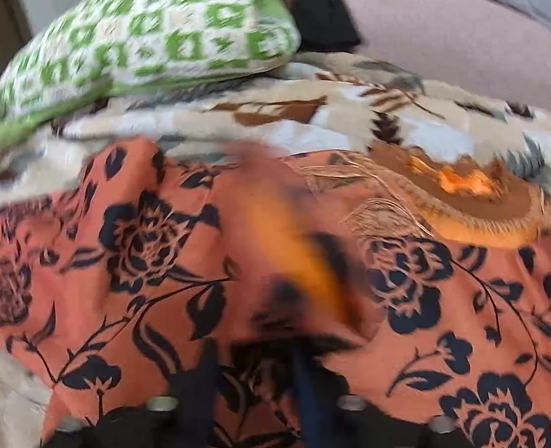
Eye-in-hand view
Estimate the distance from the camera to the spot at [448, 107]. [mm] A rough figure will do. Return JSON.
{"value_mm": 329}
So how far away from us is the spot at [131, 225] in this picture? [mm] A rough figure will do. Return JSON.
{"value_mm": 174}
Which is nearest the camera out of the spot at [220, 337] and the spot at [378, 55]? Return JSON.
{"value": "spot at [220, 337]"}
